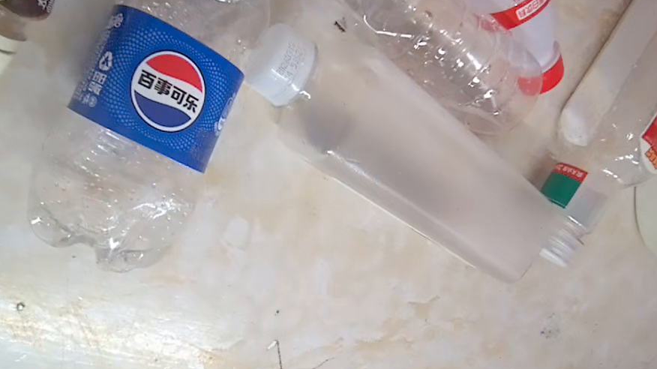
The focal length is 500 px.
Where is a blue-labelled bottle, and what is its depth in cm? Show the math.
Pixel: (127, 149)
Opposite edges: (104, 29), (235, 95)
Size in pixels = sqrt((235 - 104)^2 + (95 - 29)^2) = 147 px
Actual size ≈ 5.3 cm
Depth = focal length * actual size / size in pixels = 500 * 5.3 / 147 = 18.0 cm
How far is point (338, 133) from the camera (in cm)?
22.6
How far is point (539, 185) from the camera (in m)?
0.376
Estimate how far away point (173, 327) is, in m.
0.279
